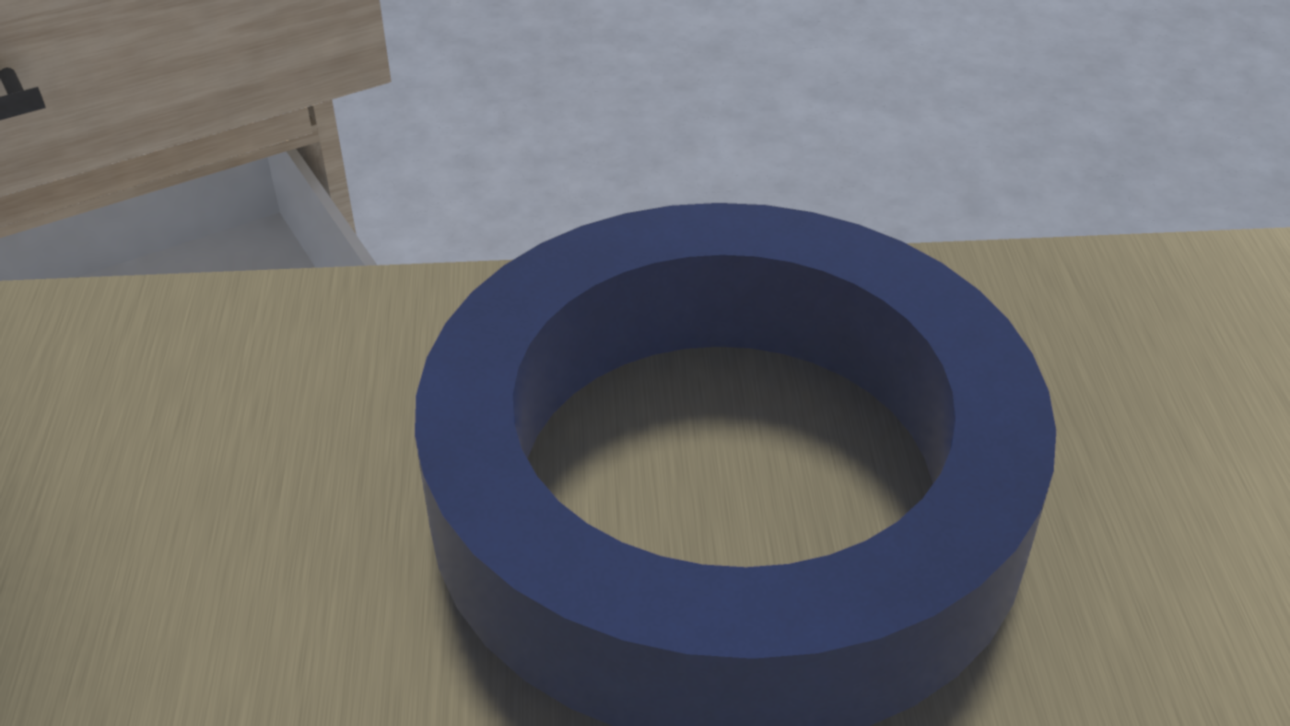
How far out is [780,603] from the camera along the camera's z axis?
210 mm

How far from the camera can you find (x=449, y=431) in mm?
236

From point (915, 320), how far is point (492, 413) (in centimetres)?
7.9

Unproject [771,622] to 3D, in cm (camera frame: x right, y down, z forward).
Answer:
(1.9, 3.8, 20.8)

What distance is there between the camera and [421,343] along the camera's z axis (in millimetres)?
288

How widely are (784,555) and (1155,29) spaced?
6.712 feet

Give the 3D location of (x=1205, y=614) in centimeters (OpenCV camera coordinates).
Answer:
(9.5, 4.3, 23.8)

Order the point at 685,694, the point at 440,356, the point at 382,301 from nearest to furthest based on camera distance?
the point at 685,694 < the point at 440,356 < the point at 382,301

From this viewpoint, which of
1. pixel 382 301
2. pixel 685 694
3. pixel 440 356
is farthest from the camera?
pixel 382 301

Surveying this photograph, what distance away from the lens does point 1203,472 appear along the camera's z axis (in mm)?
262

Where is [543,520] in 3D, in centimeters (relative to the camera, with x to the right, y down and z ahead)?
(-1.6, 2.5, 22.2)

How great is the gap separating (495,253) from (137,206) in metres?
0.594

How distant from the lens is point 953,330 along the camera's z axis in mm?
255

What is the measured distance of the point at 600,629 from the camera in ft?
0.678

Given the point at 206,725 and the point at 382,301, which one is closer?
the point at 206,725

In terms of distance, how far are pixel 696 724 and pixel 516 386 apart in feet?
0.220

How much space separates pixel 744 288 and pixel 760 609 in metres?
0.084

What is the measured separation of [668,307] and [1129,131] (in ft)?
5.783

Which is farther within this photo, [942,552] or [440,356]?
[440,356]

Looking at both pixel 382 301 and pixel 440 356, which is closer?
pixel 440 356

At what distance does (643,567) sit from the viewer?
0.215 m

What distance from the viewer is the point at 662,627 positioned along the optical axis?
0.207 m

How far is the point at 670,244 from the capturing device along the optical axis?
273 millimetres
